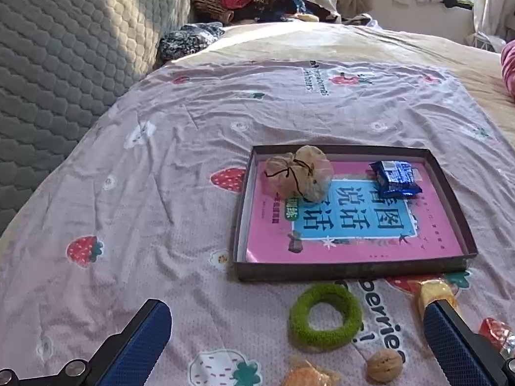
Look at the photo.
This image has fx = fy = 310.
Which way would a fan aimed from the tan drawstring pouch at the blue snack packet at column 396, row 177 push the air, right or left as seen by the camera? Right
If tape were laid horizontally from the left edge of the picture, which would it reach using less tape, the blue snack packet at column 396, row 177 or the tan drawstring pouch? The tan drawstring pouch
